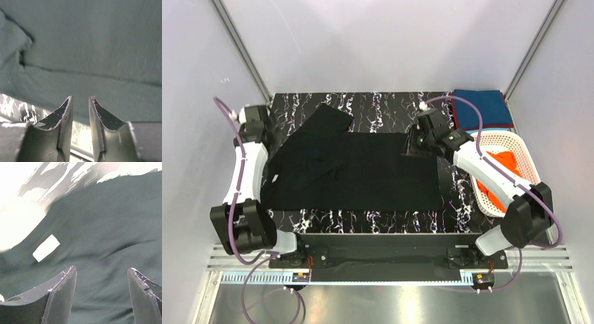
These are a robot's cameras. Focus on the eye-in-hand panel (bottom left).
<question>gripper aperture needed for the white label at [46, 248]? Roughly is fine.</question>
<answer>Around 23mm</answer>
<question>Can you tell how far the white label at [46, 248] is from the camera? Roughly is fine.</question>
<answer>Around 291mm</answer>
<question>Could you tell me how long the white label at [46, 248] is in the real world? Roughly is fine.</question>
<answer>Around 52mm</answer>
